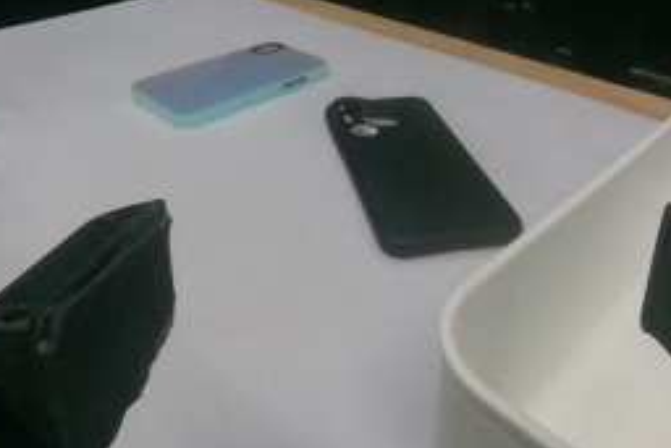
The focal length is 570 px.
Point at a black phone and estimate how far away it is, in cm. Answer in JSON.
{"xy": [420, 179], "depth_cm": 32.6}
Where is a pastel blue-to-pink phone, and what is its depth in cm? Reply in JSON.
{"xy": [229, 85], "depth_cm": 42.6}
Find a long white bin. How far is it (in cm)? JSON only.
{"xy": [585, 341], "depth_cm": 23.5}
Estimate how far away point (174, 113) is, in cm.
39.0
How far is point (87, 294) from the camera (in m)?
0.067
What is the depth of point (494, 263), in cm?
13.7
